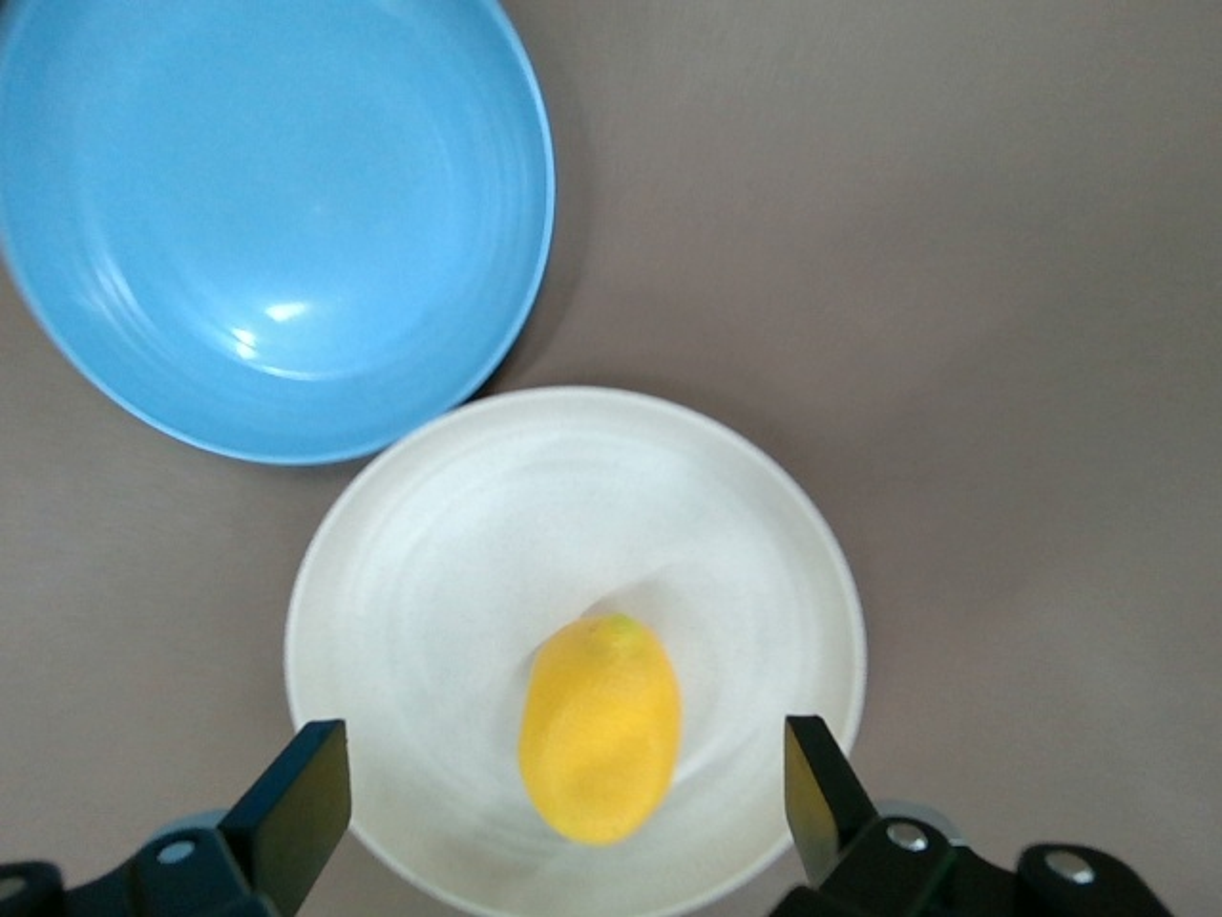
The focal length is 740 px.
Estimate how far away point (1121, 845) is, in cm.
31.1
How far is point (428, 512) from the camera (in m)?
0.278
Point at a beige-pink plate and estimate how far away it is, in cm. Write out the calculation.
Position in the image: (478, 516)
Endpoints: (285, 651), (865, 651)
Apparent size = 865 - 285 = 580 px
Real size ≈ 21.0 cm
Depth = focal length × real size / apparent size = 740 × 21.0 / 580 = 26.8 cm
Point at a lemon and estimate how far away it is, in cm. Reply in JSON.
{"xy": [604, 726], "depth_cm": 24.3}
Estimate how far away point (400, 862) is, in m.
0.279
